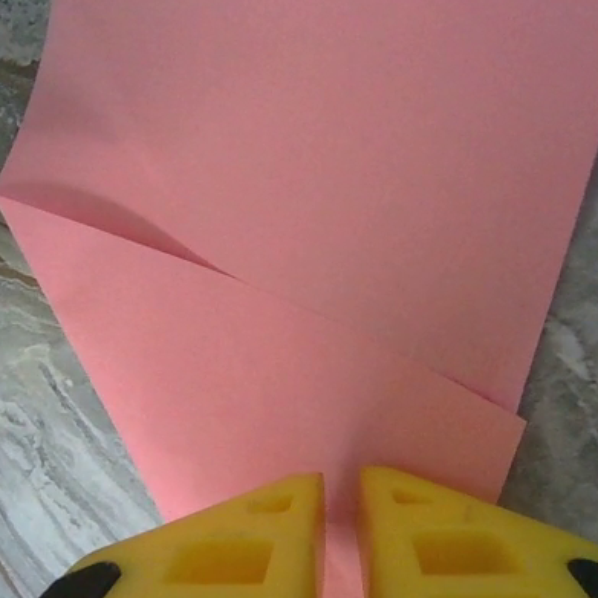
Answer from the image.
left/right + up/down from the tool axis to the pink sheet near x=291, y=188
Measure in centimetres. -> 0.8 left, 4.4 up
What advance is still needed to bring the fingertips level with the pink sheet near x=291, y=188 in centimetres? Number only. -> 2.0
